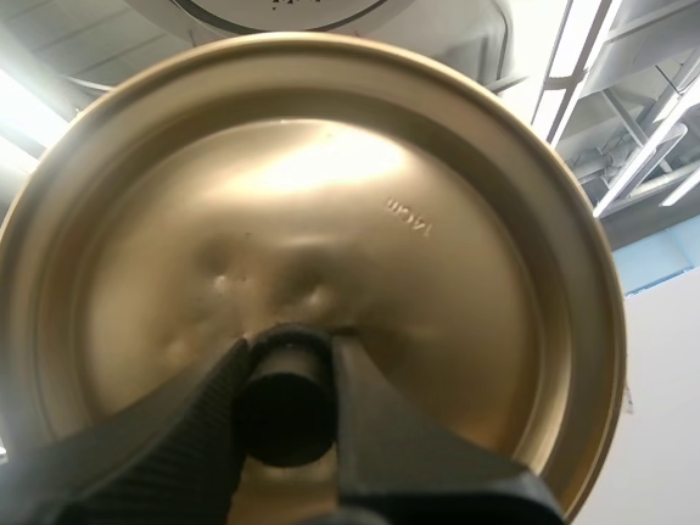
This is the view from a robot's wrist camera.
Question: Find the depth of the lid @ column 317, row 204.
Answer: 5.2 inches.

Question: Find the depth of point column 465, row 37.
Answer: 72.0 inches.

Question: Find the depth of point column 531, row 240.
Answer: 5.1 inches.

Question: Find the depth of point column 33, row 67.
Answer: 71.8 inches.

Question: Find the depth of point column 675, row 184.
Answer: 199.8 inches.

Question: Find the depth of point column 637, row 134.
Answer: 156.7 inches.

